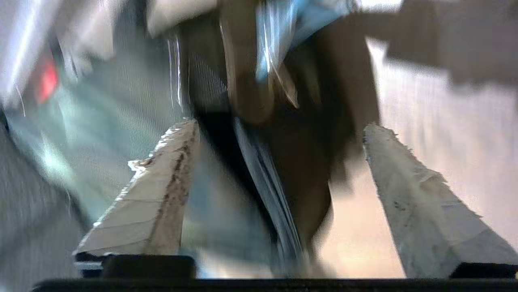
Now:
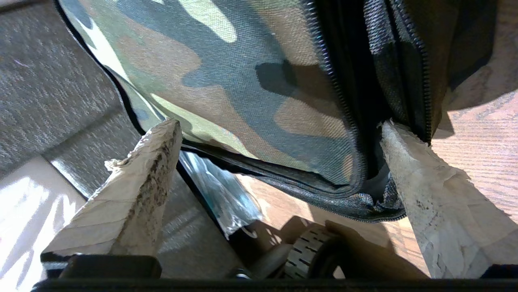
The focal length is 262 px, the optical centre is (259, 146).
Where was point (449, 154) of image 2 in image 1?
[357, 209]
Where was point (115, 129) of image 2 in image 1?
[54, 232]
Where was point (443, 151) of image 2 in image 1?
[352, 207]
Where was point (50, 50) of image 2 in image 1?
out of view
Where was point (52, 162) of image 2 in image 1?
out of view
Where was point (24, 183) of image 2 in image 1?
out of view
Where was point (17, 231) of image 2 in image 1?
out of view
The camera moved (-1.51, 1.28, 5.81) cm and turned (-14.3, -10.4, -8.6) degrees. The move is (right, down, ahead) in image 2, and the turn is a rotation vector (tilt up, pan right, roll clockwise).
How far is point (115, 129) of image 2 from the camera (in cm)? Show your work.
Same point in image 1: (54, 232)
Lens distortion: small
Corrected for the turn = (54, 232) rotated by (14.3, 10.4, 8.6) degrees = (123, 135)
Disparity in x = 123 - 115 = 8 px, too small to triangulate
Estimated depth ~ 64.3 cm
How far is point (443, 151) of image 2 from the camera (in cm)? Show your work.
Same point in image 1: (352, 207)
Lens distortion: small
Corrected for the turn = (352, 207) rotated by (14.3, 10.4, 8.6) degrees = (399, 160)
Disparity in x = 399 - 443 = -44 px
Pixels from centre = 399 - 259 = 140 px
Depth = (focal length * move right - pixels from centre * move ahead) / disparity = (262 * (-1.51) - 140 * 5.81) / (-44) = (-395.62 - 813.4) / (-44) = -1209.02 / (-44) = 27.5 cm
